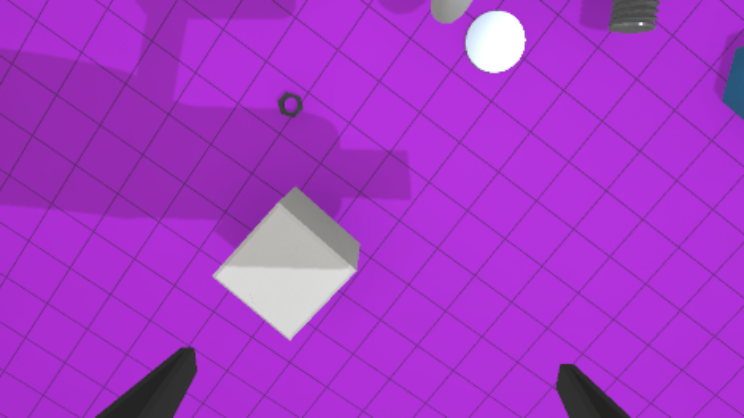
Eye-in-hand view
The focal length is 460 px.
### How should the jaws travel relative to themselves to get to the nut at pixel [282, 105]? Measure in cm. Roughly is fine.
left by 4 cm / up by 5 cm / forward by 11 cm

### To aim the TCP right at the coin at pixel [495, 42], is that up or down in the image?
up

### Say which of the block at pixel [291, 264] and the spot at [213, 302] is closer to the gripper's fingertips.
the block at pixel [291, 264]

